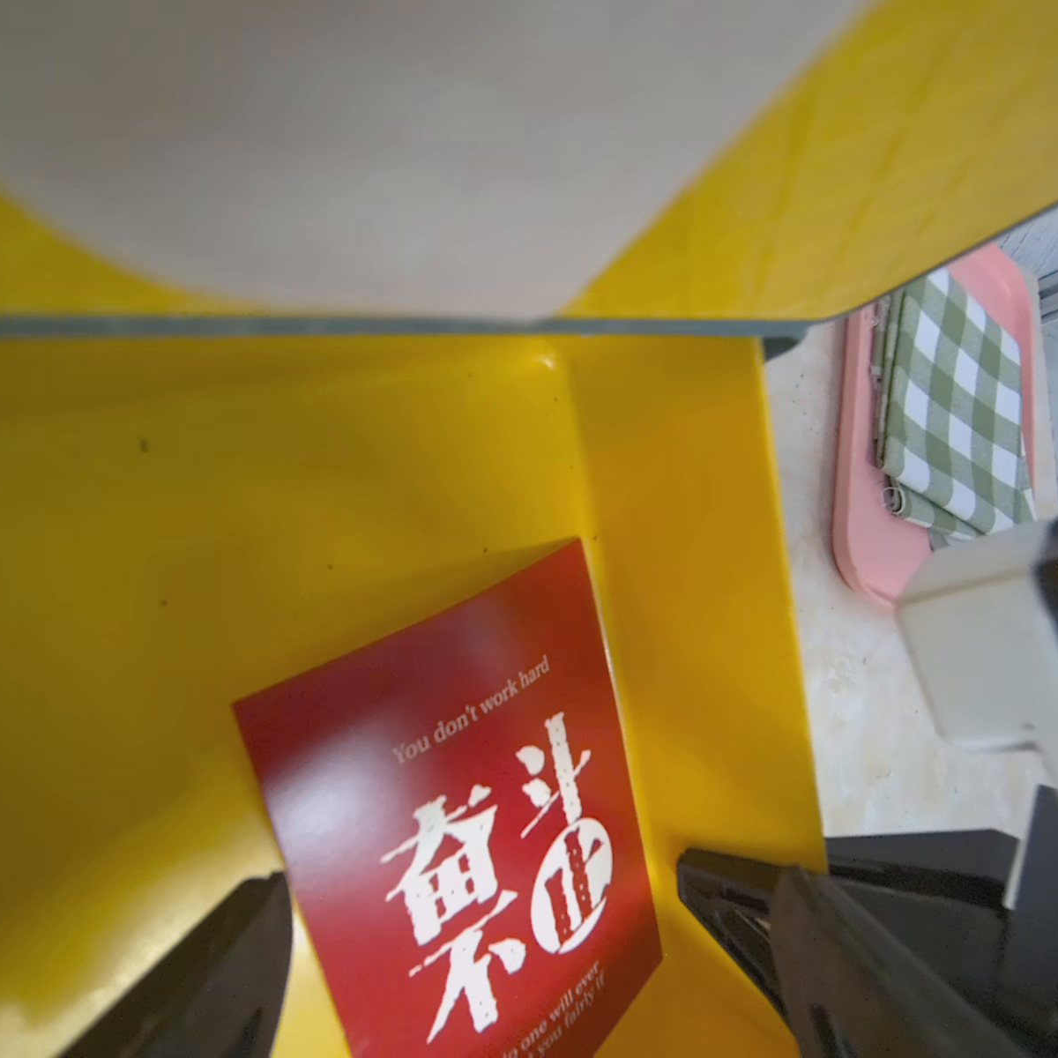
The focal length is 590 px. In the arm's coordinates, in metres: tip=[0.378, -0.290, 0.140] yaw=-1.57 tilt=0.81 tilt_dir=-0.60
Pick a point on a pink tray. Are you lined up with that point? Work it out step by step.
Pink tray: pixel (881, 545)
Spot straight below the gripper: (426, 837)
Gap right in the image ≈ 0.319 m
Gap up in the image ≈ 0.101 m
Image right, in the arm's axes = (cos(yaw), sin(yaw)) = (cos(-1.57), sin(-1.57)) = (0.001, -1.000)
Image up, in the arm's axes = (-sin(yaw), cos(yaw)) = (1.000, 0.001)
Move = gap right · image right + gap up · image up = 0.319 · (0.001, -1.000) + 0.101 · (1.000, 0.001) = (0.101, -0.319) m
Target = tip + move = (0.378, -0.290) + (0.101, -0.319) = (0.479, -0.609) m
Distance to move = √(0.101² + (-0.319)²) = 0.335 m
Lined up (within 0.02 m)? 0.335 ≥ 0.02, so no
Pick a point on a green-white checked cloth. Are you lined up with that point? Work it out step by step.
Green-white checked cloth: pixel (951, 443)
Spot straight below the gripper: (426, 837)
Gap right in the image ≈ 0.383 m
Gap up in the image ≈ 0.168 m
Image right, in the arm's axes = (cos(yaw), sin(yaw)) = (cos(-1.57), sin(-1.57)) = (0.001, -1.000)
Image up, in the arm's axes = (-sin(yaw), cos(yaw)) = (1.000, 0.001)
Move = gap right · image right + gap up · image up = 0.383 · (0.001, -1.000) + 0.168 · (1.000, 0.001) = (0.168, -0.383) m
Target = tip + move = (0.378, -0.290) + (0.168, -0.383) = (0.546, -0.673) m
Distance to move = √(0.168² + (-0.383)²) = 0.418 m
Lined up (within 0.02 m)? 0.418 ≥ 0.02, so no
